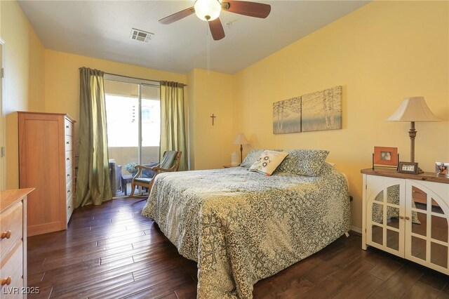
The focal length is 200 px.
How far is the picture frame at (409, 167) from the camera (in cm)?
169.2
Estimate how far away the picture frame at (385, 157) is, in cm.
195.2
